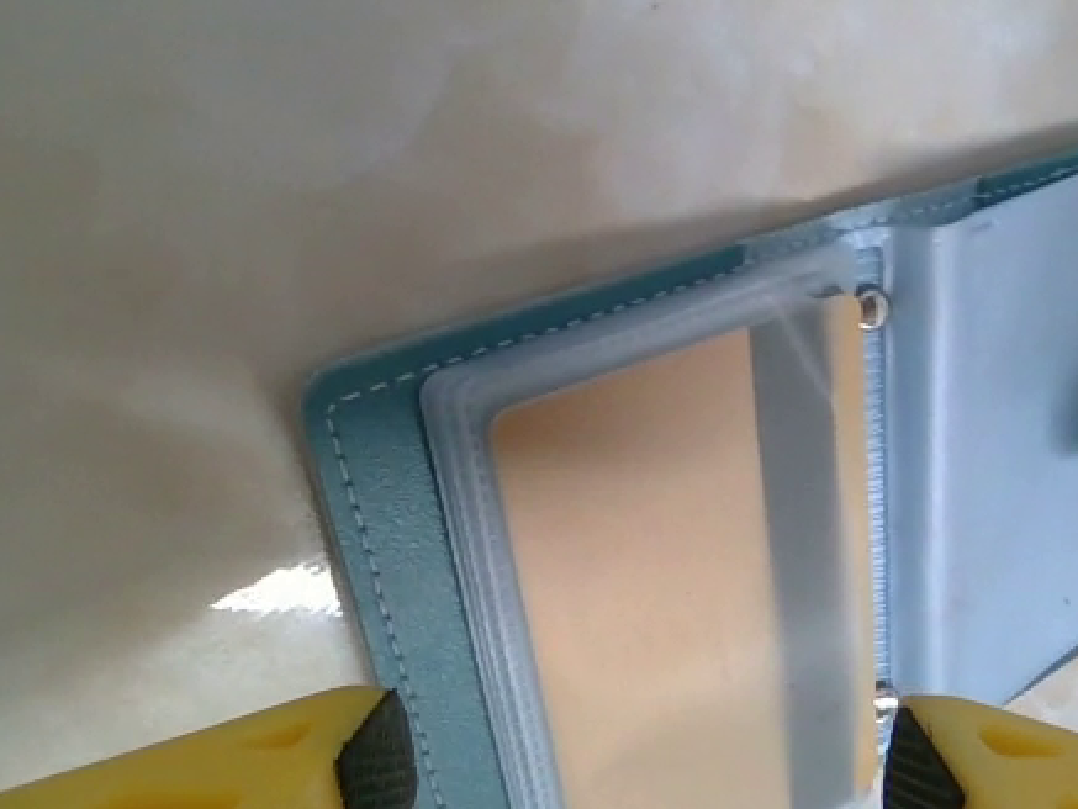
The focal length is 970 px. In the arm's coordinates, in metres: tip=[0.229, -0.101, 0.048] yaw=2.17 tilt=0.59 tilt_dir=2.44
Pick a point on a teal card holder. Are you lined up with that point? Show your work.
Teal card holder: at (1047, 400)
Going straight down, the gripper lands at: (509, 597)
Gap right in the image ≈ 0.096 m
Gap up in the image ≈ 0.009 m
Image right, in the arm's axes = (cos(yaw), sin(yaw)) = (cos(2.17), sin(2.17)) = (-0.564, 0.826)
Image up, in the arm's axes = (-sin(yaw), cos(yaw)) = (-0.826, -0.564)
Move = gap right · image right + gap up · image up = 0.096 · (-0.564, 0.826) + 0.009 · (-0.826, -0.564) = (-0.062, 0.074) m
Target = tip + move = (0.229, -0.101) + (-0.062, 0.074) = (0.167, -0.027) m
Distance to move = √((-0.062)² + 0.074²) = 0.097 m
Lined up (within 0.02 m)? 0.097 ≥ 0.02, so no
